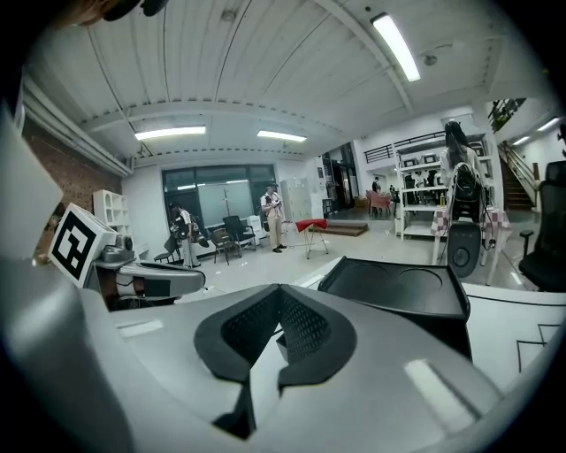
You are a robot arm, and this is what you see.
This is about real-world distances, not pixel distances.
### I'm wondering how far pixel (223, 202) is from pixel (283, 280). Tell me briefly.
About 10.1 feet, straight-line.

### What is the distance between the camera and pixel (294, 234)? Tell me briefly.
I'd say 13.5 feet.

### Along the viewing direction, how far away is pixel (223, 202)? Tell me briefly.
12.7 feet or so.

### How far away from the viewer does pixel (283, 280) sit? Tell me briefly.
It's about 6.1 feet away.

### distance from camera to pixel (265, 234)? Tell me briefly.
12.5 feet from the camera.

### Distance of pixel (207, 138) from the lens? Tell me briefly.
Close to 8.5 feet.

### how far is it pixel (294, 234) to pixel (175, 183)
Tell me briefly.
The distance is about 12.8 feet.

